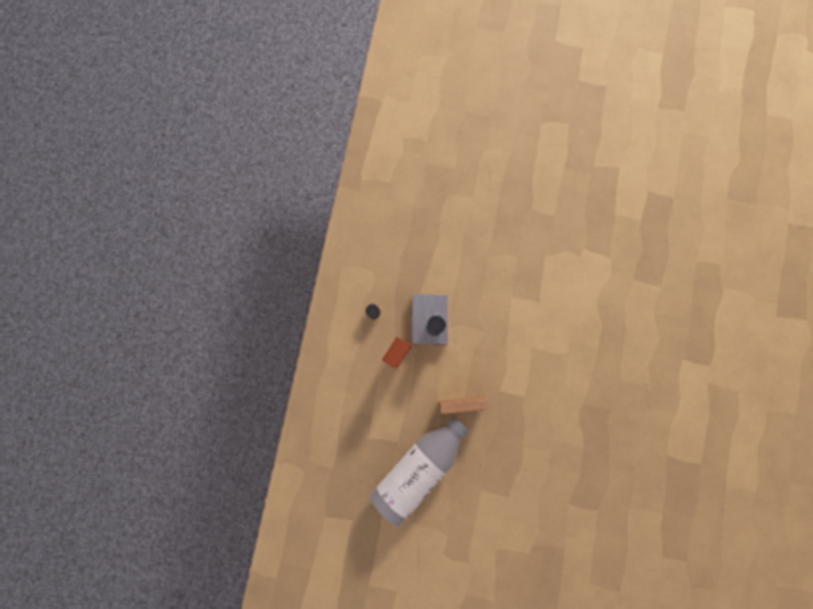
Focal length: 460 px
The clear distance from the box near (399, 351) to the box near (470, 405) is 0.075 m.
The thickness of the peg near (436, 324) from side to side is 0.026 m.
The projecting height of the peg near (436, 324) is 0.051 m.
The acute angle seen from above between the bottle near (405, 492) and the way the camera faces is 47 degrees.
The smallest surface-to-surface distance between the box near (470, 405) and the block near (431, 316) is 0.080 m.
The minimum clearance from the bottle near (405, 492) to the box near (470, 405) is 0.008 m.
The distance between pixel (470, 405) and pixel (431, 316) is 0.137 m.
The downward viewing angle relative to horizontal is 83 degrees.
